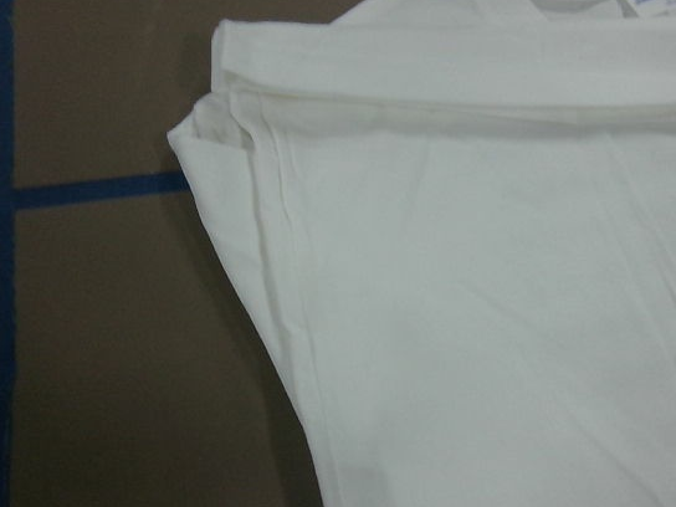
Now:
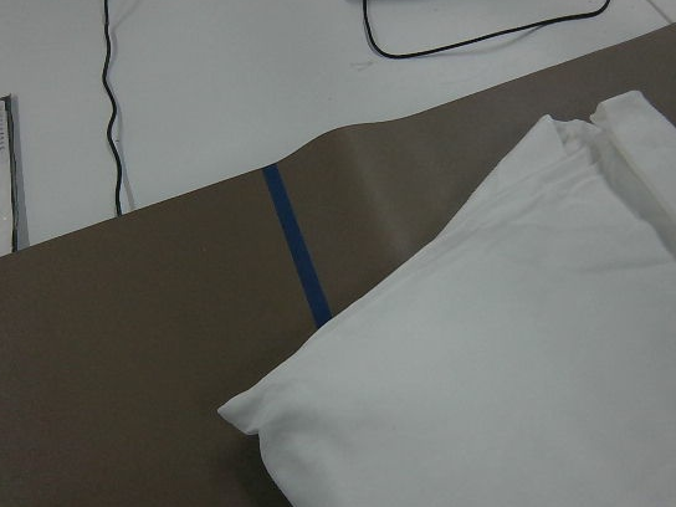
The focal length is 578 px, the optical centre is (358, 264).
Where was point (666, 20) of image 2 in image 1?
out of view
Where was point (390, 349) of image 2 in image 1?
out of view
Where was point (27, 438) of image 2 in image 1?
out of view
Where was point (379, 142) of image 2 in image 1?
out of view
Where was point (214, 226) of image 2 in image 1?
out of view
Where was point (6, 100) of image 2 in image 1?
out of view
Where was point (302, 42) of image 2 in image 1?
out of view
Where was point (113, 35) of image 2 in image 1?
out of view
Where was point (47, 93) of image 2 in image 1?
out of view
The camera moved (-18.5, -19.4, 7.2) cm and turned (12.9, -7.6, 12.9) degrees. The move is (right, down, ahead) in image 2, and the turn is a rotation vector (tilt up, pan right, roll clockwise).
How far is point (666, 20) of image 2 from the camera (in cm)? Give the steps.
In image 1: out of view, so can't triangulate
Depth by eye ≈ 55.8 cm
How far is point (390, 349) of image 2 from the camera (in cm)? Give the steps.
In image 1: out of view, so can't triangulate
Depth by eye ≈ 30.8 cm
